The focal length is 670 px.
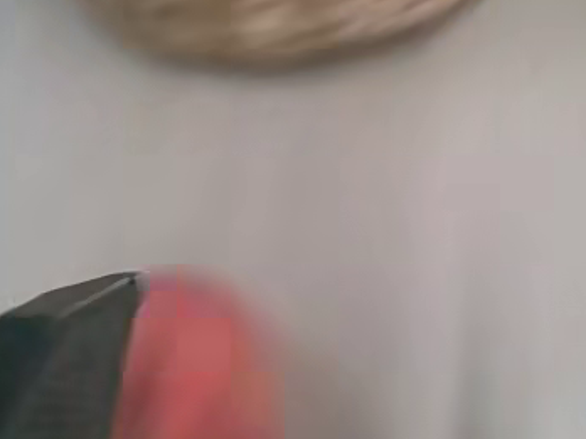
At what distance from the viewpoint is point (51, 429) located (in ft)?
0.229

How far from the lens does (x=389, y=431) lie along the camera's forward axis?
178 mm

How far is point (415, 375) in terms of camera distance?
18.6 cm

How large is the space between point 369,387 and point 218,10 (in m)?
0.133

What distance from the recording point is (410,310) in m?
0.200

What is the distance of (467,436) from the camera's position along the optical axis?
17.3cm

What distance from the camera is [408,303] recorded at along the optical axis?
0.201 metres

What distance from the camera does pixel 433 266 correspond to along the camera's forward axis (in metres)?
0.208

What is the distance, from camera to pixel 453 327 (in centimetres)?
19.4

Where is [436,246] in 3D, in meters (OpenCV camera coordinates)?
(0.047, 0.009, 0.213)

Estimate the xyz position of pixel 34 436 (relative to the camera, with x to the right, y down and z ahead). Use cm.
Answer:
(-2.5, 2.1, 6.6)

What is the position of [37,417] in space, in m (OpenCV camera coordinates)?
(-0.025, 0.020, 0.067)

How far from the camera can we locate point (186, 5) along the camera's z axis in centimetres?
23.0
